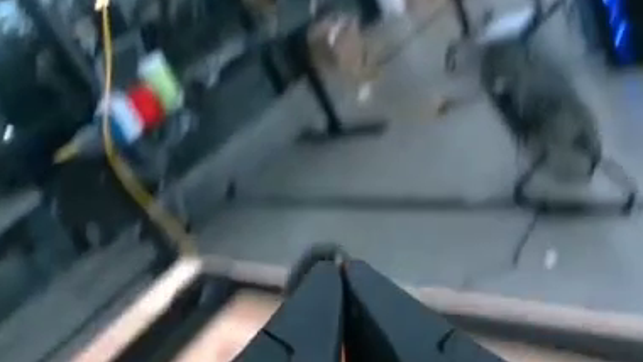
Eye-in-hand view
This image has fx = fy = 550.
Seen from the camera, pixel column 537, row 44 lies at a depth of 331 centimetres.
Looking through the camera, pixel column 10, row 318 is about 333 centimetres away.
Pixel column 214, row 151 has a depth from the camera of 410 centimetres.
The direct distance between pixel column 459, row 351 and pixel column 537, row 44 works out to 357 centimetres.
The z-distance from the camera to pixel column 459, row 351 is 7 centimetres.
Pixel column 290, row 332 is at a depth of 7 centimetres.
In this image, the depth of pixel column 229, row 141 is roughly 418 centimetres.
The z-distance from the camera to pixel column 625, row 95 is 242 centimetres.
